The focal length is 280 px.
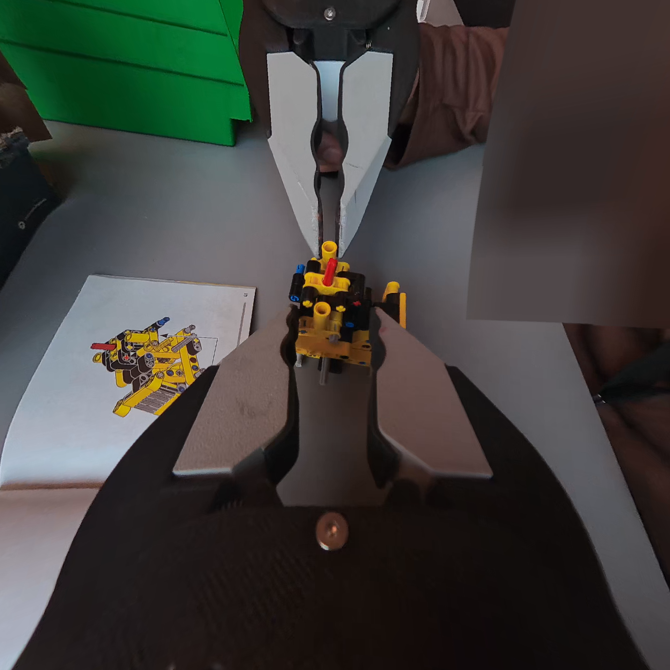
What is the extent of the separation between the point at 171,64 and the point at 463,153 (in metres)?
0.276

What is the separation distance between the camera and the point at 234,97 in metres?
0.210

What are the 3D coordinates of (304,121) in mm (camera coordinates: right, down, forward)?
(-15, -107, 142)

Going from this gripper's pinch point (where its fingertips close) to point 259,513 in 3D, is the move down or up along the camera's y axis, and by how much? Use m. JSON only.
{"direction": "down", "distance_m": 0.048}

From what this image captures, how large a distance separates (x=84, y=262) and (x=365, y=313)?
0.184m

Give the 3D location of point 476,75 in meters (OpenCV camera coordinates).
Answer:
(0.128, -0.234, 0.254)

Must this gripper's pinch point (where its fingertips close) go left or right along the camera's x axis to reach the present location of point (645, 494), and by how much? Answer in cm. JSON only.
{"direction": "right", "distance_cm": 19.1}

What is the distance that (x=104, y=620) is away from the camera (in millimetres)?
40

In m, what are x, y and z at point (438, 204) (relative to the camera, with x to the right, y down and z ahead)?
(0.097, -0.122, 0.263)

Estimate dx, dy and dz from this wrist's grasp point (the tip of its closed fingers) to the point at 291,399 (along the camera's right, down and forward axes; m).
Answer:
(-0.012, 0.034, -0.072)

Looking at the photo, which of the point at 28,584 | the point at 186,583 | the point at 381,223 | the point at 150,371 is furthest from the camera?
the point at 381,223

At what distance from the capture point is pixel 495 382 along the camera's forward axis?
19.4cm

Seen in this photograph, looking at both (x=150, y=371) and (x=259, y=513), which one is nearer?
(x=259, y=513)

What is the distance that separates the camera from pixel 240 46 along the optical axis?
5.51 inches

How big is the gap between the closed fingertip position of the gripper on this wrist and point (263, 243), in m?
0.096

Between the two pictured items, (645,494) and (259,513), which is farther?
(645,494)

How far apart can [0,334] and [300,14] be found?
0.229 meters

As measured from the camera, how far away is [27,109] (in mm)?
187

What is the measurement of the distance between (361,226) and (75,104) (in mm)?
236

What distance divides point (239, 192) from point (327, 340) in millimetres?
161

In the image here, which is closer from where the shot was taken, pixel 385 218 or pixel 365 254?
pixel 365 254

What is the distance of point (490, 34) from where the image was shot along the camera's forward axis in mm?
252

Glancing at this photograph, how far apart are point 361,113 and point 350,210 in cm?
4.8

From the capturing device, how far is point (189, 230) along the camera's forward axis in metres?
0.205

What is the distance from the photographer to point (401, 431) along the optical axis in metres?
0.072

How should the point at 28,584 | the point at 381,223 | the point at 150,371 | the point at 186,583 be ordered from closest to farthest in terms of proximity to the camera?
the point at 186,583, the point at 28,584, the point at 150,371, the point at 381,223

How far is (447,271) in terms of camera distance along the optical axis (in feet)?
0.753
